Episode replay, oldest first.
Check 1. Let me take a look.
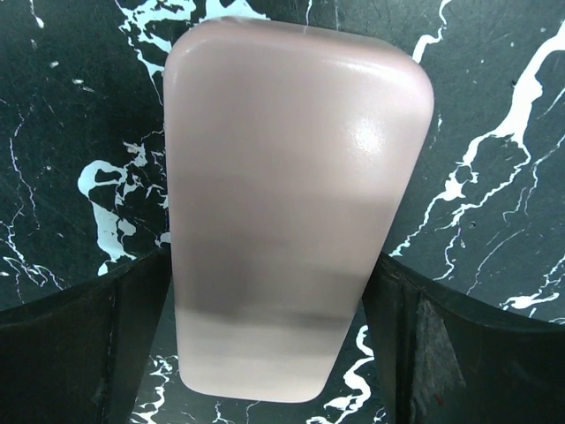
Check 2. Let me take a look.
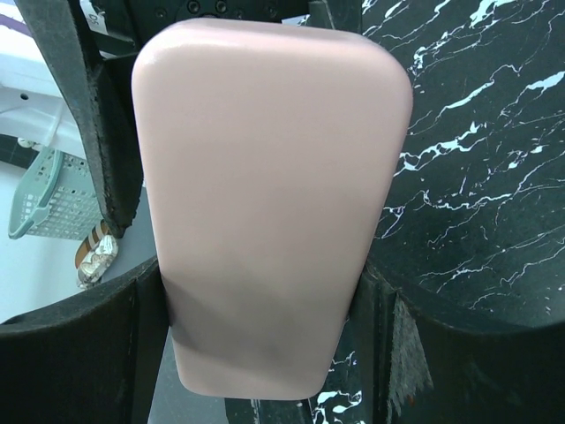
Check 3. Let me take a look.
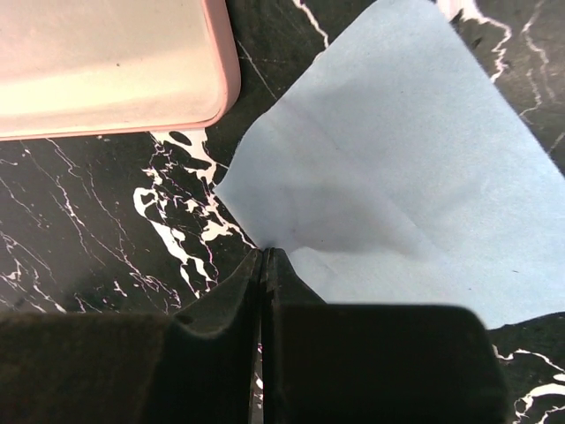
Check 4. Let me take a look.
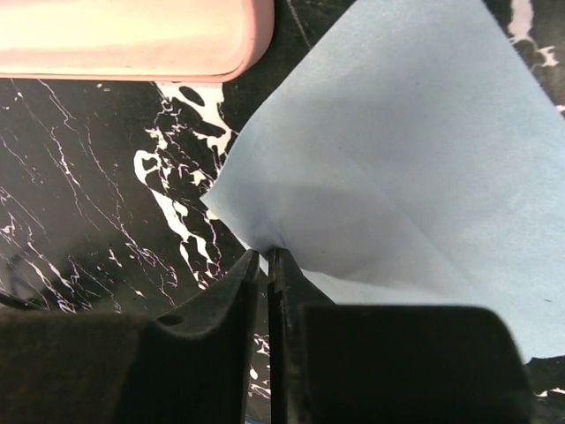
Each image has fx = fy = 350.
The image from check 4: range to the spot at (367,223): 122 mm
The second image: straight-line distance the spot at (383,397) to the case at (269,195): 71 mm
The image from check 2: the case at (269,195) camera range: 97 mm
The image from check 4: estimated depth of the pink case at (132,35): 106 mm
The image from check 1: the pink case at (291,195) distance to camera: 101 mm
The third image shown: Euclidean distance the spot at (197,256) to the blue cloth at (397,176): 115 mm
